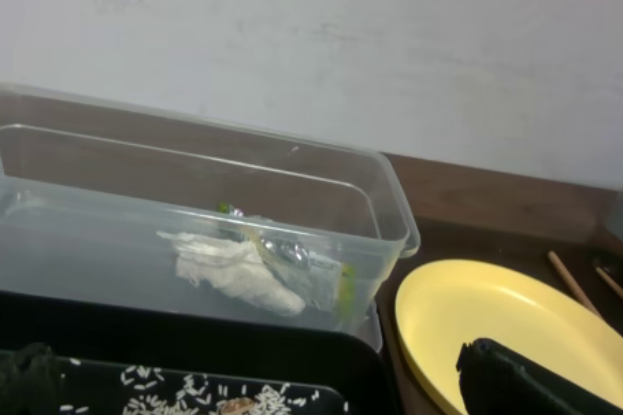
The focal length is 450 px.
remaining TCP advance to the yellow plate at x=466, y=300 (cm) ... 23
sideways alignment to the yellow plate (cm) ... right: 17
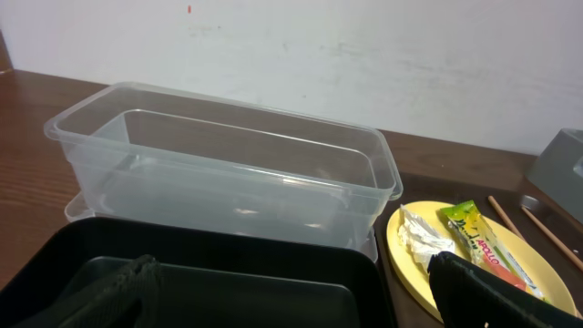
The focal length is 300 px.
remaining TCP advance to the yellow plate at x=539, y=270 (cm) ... 17
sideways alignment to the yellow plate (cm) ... right: 27
